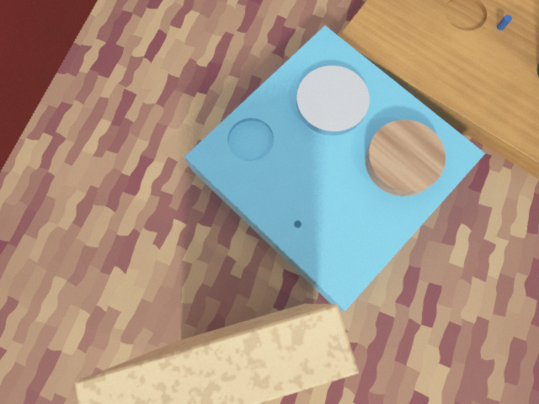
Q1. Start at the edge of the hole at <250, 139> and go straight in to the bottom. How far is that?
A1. 4 mm

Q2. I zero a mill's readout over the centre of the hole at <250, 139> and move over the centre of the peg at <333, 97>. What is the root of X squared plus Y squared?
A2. 62 mm

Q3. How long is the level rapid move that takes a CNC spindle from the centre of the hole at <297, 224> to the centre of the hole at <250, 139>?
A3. 66 mm

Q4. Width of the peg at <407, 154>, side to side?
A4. 48 mm

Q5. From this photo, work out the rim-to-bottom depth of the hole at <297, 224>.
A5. 5 mm

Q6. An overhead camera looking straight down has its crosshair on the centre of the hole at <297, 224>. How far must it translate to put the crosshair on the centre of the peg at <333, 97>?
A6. 89 mm

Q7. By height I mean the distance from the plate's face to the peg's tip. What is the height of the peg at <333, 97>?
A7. 7 mm

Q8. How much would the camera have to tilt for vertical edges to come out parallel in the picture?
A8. 76 degrees

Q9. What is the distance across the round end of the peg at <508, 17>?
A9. 6 mm

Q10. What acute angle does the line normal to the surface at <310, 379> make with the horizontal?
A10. 90 degrees

